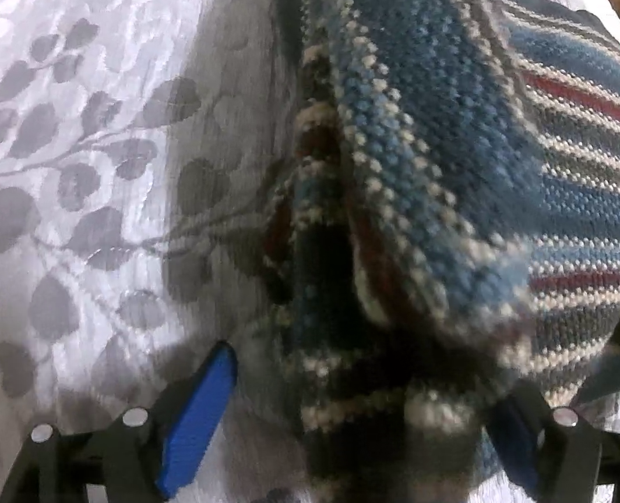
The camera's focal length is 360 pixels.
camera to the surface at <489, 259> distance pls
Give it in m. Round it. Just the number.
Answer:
0.07
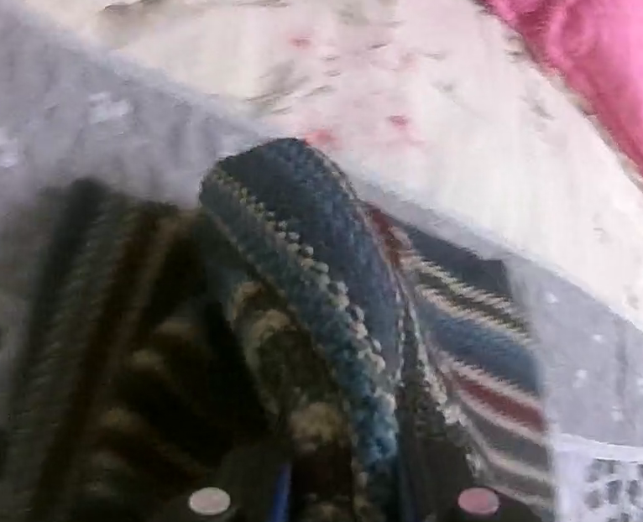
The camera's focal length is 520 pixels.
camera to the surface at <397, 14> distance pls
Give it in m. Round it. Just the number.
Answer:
0.44
